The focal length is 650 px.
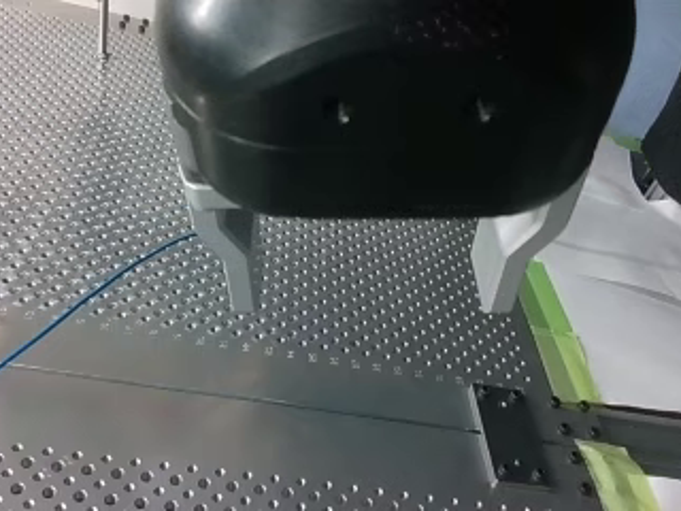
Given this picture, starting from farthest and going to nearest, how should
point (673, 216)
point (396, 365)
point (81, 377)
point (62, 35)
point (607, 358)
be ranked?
point (673, 216)
point (62, 35)
point (607, 358)
point (396, 365)
point (81, 377)

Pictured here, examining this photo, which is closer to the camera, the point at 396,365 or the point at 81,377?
the point at 81,377

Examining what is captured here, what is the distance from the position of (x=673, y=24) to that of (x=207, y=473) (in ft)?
4.438

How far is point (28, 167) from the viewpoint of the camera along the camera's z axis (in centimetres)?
67.6

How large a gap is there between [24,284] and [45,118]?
11.25 inches

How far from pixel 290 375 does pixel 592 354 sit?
1.084ft

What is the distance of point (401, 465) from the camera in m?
0.508

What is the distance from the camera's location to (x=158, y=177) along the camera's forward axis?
71.9 cm

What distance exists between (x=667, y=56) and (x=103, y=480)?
1.330 metres

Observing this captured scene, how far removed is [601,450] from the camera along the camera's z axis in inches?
22.49

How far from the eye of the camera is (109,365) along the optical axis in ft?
1.669

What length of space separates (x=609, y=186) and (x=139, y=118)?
2.373ft

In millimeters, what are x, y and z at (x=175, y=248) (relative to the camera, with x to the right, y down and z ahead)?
(-163, -7, 636)

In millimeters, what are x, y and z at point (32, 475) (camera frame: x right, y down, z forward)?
(-205, 147, 424)

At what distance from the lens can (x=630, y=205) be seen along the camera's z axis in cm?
101.9

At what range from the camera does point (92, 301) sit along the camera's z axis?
0.555m

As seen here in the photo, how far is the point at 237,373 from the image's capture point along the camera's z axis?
1.754 feet

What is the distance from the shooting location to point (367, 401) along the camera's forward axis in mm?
548

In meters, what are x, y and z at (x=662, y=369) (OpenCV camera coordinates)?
(0.339, 0.120, 0.691)

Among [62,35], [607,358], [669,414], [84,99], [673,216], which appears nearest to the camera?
[669,414]

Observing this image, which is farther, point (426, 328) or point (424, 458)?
point (426, 328)

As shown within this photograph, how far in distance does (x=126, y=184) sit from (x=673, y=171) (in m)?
0.843

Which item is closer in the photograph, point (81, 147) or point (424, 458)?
point (424, 458)
